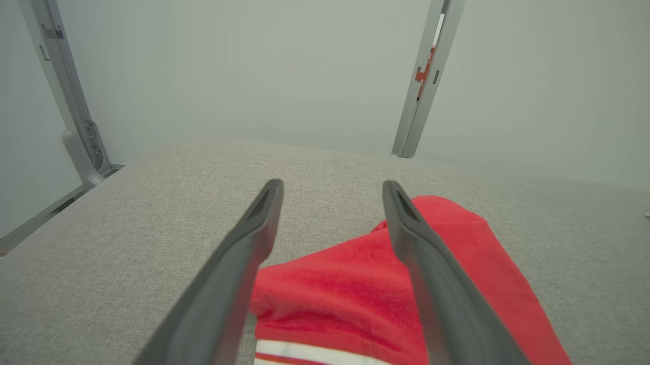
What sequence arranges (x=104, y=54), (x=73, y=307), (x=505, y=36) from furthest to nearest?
(x=104, y=54) > (x=505, y=36) > (x=73, y=307)

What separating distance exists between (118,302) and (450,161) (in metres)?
0.826

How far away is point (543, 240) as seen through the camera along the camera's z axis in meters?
0.288

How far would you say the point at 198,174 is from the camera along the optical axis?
0.339m

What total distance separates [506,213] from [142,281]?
417 mm

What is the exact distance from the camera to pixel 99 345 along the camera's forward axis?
16.1 cm

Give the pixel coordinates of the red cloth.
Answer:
[345,288]

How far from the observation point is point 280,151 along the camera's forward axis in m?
0.431

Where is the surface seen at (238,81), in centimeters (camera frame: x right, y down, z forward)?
(-23.9, -26.0, 69.0)

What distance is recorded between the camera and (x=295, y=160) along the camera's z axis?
1.307 ft

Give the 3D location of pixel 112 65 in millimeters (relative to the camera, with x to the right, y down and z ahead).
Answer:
(-601, -311, 680)

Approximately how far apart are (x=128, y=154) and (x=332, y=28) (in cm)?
77.3

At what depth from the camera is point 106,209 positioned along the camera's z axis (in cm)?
27.5

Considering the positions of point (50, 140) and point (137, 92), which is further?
point (137, 92)

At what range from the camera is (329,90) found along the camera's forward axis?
2.263 feet

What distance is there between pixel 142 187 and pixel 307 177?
0.698ft

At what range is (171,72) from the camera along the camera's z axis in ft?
2.247

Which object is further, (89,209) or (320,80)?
(320,80)
